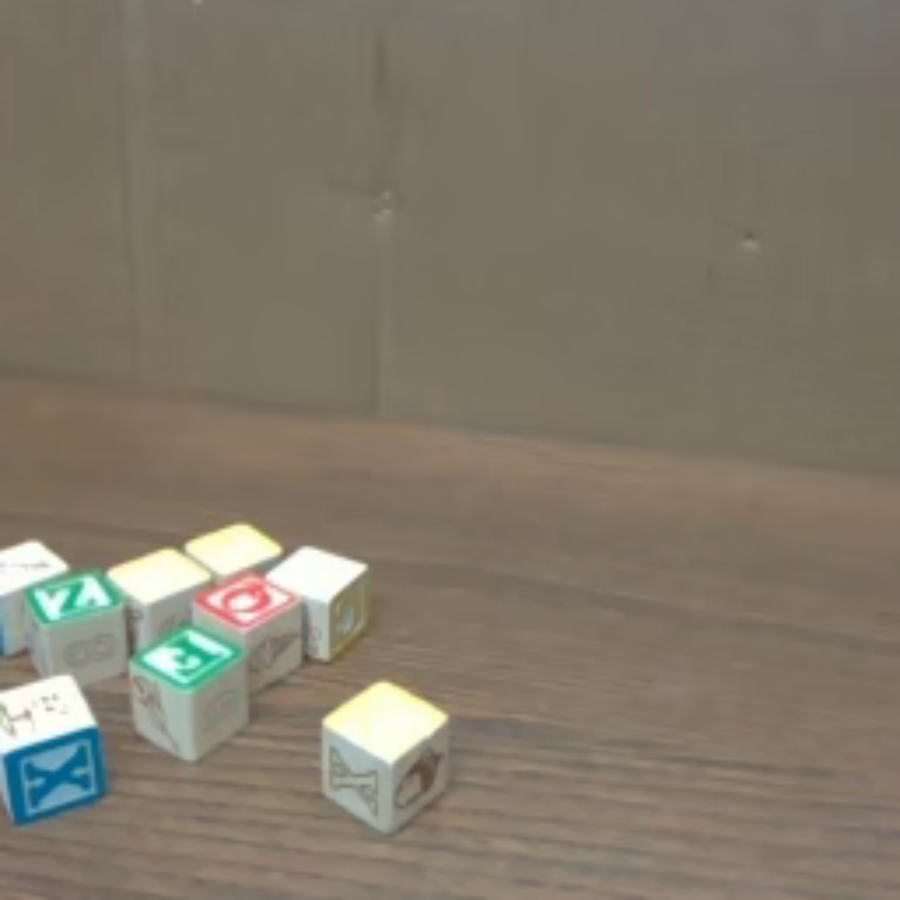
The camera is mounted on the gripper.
(1) Were the cream hammer-picture cube near <313, 576> exchanged with an item placed at the very middle of the picture, in which direction, left or right, would the cream hammer-picture cube near <313, 576> be carried?
Solution: right
(2) If you scatter-plot the objects' pixel coordinates on matplotlib's default y-up axes without inverting them, which of the cream hammer-picture cube near <313, 576> or the pale picture block near <383, 737> is plotted lower?
Solution: the cream hammer-picture cube
